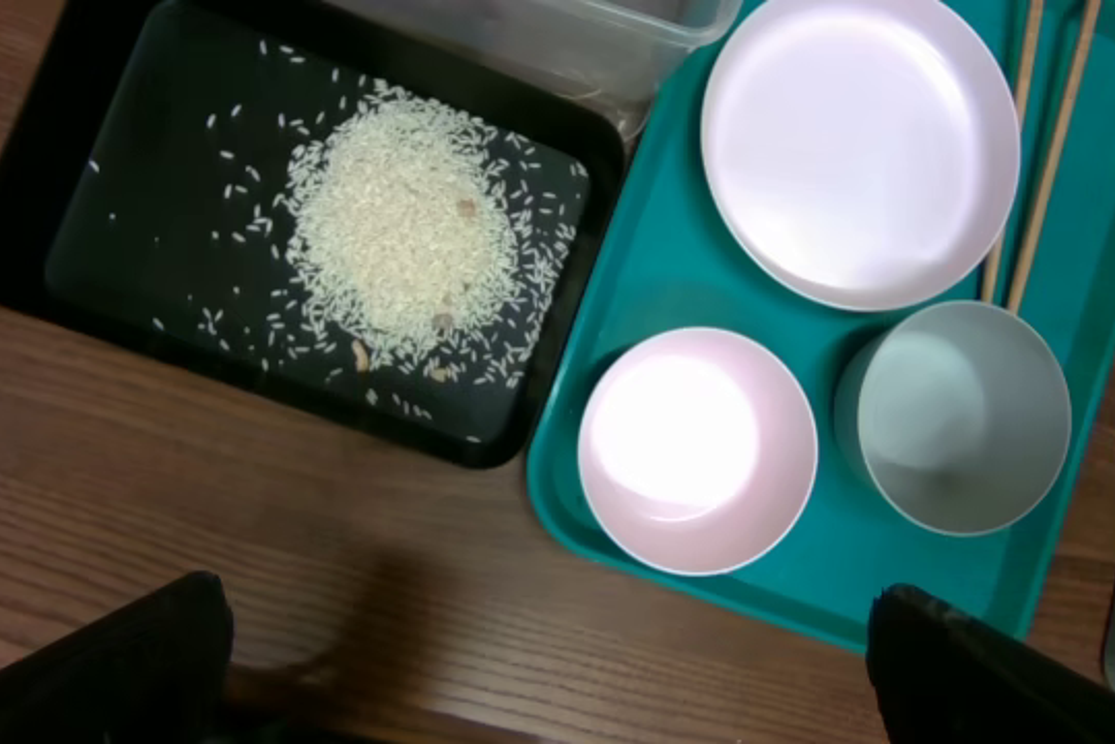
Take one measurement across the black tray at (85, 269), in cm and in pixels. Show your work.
True size ≈ 27.3 cm
Edges: (24, 106), (578, 299)
Size in the image = √((578 - 24)² + (299 - 106)²) = 587 px
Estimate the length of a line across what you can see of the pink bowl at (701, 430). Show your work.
True size ≈ 12.0 cm
Edges: (697, 329), (697, 575)
Size in the image = 575 - 329 = 246 px
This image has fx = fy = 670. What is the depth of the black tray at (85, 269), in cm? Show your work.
Distance = focal length × true size / size in the image = 670 × 27.3 / 587 = 31.2 cm
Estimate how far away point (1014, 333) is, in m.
0.350
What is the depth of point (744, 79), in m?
0.370
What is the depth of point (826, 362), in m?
0.382
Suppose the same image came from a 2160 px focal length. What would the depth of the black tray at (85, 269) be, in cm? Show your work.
Distance = focal length × true size / size in the image = 2160 × 27.3 / 587 = 100.5 cm
